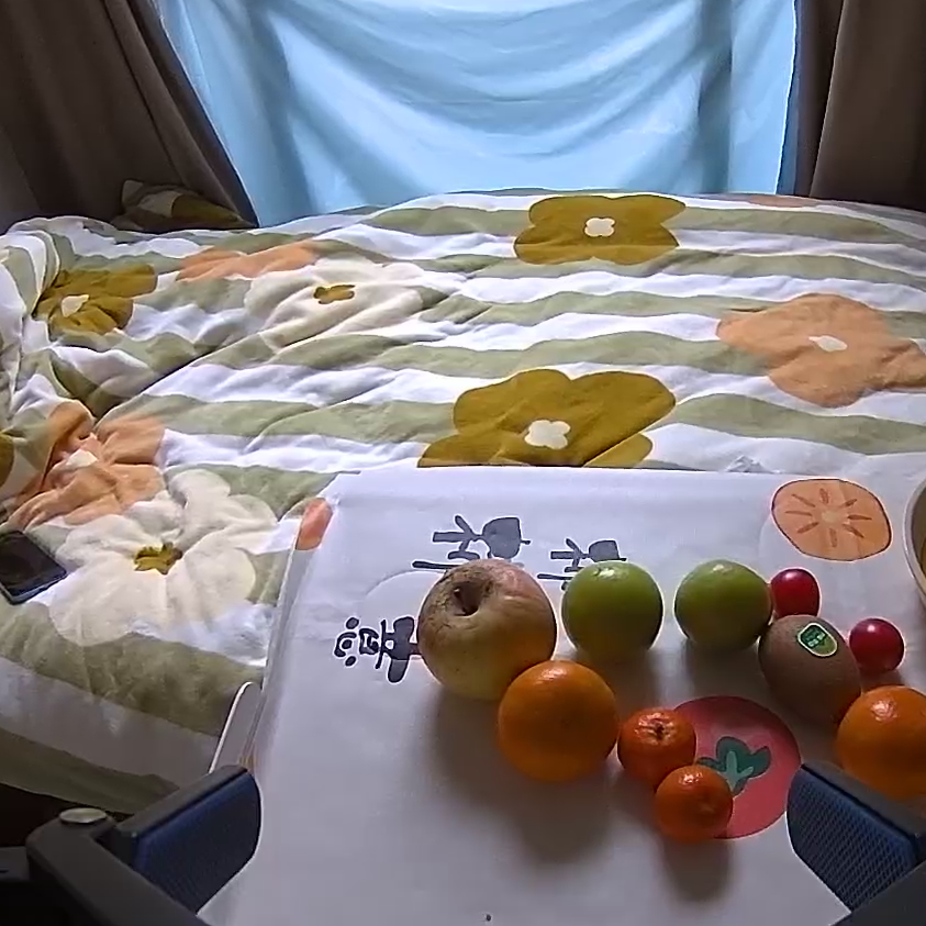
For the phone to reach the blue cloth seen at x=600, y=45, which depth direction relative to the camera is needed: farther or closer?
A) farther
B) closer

A)

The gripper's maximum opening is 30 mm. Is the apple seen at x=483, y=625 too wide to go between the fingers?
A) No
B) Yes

B)

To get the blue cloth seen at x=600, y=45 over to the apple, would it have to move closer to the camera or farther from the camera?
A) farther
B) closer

B)

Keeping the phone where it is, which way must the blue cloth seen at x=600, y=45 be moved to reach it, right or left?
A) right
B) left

B)

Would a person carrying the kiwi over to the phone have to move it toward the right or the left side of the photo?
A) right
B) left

B)

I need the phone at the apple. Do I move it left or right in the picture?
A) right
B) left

A)

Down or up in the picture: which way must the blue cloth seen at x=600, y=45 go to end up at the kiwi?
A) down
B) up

A)

